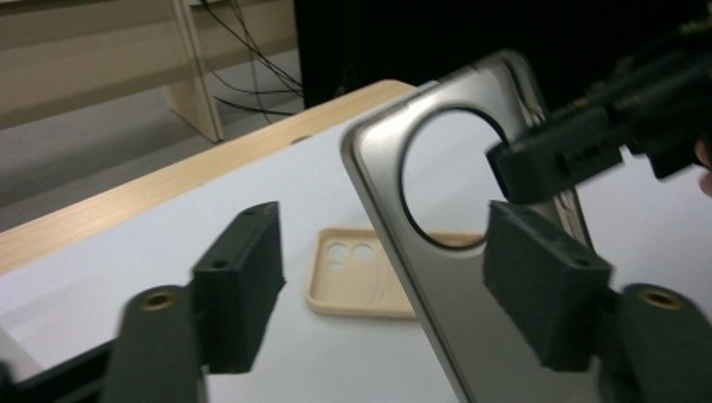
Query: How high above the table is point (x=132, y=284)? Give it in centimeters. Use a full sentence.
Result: Relative to the table, the height of point (x=132, y=284) is 0.0 cm.
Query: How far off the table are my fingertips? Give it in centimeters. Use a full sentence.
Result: The fingertips are 15.2 cm off the table.
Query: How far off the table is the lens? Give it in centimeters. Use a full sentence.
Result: The lens's height over the table is 23.1 cm.
